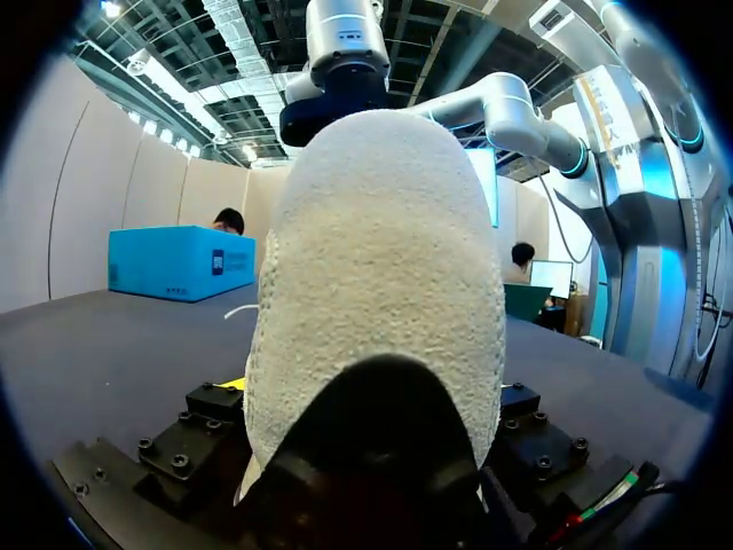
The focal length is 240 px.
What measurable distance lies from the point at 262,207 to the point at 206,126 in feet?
12.250

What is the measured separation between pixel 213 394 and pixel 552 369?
285 mm

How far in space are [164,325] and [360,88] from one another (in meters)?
0.351

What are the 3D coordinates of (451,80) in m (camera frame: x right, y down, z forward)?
(1.555, -3.551, 3.001)

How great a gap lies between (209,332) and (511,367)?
0.335 meters

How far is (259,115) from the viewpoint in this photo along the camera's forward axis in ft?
13.113

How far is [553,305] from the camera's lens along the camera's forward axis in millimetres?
1931

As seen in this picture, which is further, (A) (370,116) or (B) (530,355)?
(B) (530,355)

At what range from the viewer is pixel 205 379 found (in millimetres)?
141

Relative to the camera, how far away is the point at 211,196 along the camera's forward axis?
83.48 inches

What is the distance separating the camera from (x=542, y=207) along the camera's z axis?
231.9cm

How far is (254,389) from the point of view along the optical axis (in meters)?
0.063

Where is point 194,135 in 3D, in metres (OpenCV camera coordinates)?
(-3.914, -3.327, 3.787)

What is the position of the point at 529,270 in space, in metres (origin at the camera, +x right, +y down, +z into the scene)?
(1.826, -0.105, 2.228)

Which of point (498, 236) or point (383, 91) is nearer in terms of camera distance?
point (383, 91)

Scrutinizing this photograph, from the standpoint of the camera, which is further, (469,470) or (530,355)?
(530,355)

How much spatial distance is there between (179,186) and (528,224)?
12.421 ft

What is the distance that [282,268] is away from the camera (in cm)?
6.7

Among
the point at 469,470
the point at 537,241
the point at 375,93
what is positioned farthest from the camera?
the point at 537,241

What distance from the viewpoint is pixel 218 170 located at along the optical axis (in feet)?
6.926

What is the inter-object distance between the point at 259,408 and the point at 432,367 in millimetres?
52

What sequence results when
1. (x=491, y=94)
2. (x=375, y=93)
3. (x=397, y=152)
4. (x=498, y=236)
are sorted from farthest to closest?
(x=498, y=236)
(x=491, y=94)
(x=375, y=93)
(x=397, y=152)

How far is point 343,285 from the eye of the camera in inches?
2.46
